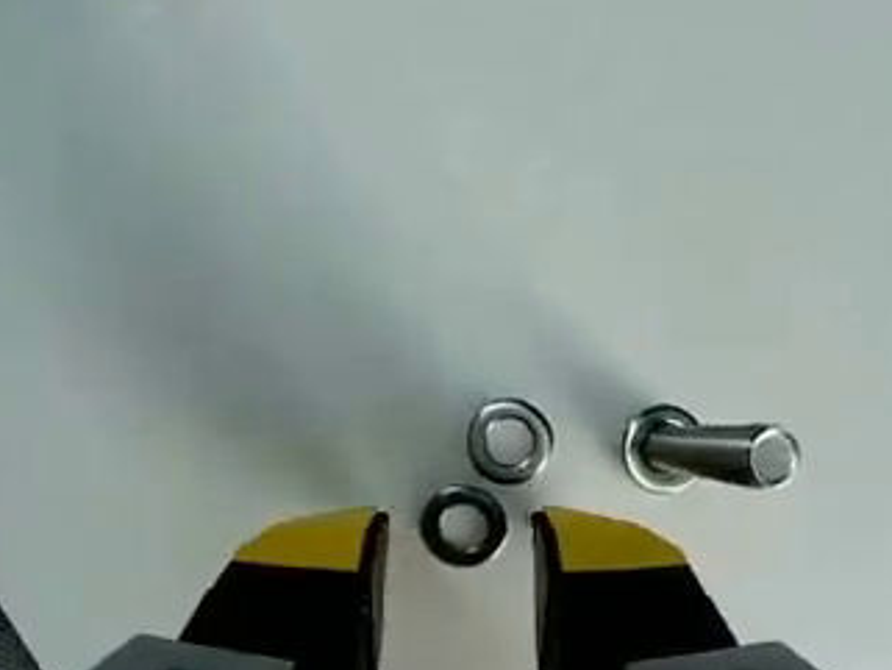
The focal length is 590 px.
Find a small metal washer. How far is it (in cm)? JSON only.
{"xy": [501, 412], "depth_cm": 13.0}
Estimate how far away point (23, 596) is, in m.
0.122
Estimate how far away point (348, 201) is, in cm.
14.8
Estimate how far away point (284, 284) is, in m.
0.143
